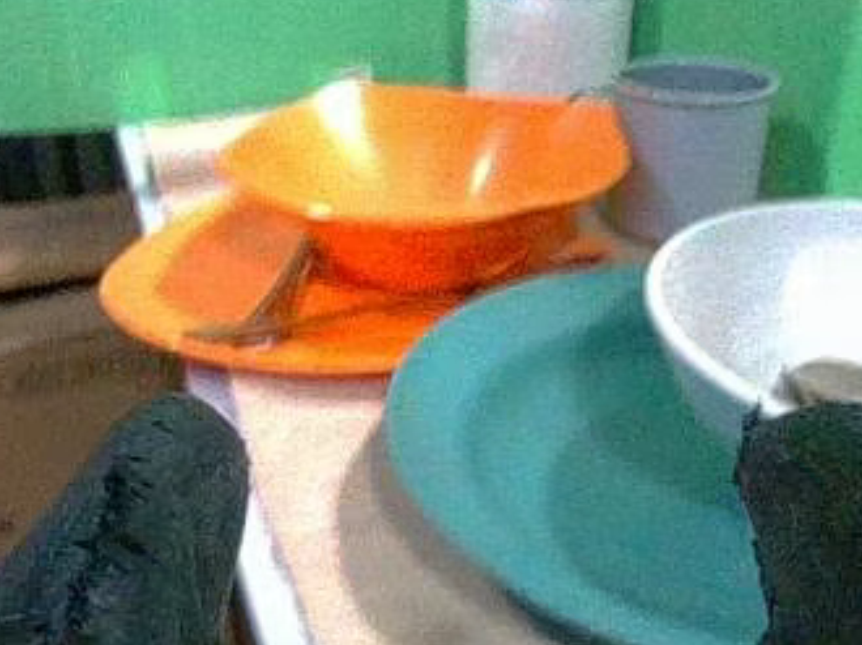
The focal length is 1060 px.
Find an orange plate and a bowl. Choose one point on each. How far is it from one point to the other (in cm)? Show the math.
Orange plate: at (205, 267), depth ≈ 50.1 cm
Bowl: at (427, 189), depth ≈ 55.4 cm
Difference in the image plane ≈ 11.5 cm
Depth difference = 55.4 - 50.1 = 5.3 cm
Distance = sqrt(difference in the image plane^2 + depth difference^2) = sqrt(11.5^2 + 5.3^2) = 12.7 cm
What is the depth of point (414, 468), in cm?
31.5
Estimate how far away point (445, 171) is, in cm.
55.6
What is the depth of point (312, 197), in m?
0.52
